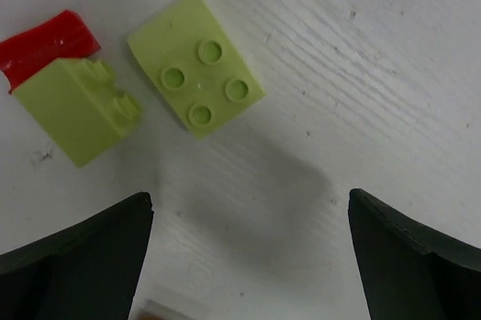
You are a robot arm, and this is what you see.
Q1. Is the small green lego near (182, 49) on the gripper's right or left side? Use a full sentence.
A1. To line up with the small green lego near (182, 49), the gripper must shift left.

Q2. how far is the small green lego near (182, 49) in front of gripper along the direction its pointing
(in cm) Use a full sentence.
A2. Depth-wise, along the approach, the small green lego near (182, 49) lies in front of the fingers by 2.8 centimeters.

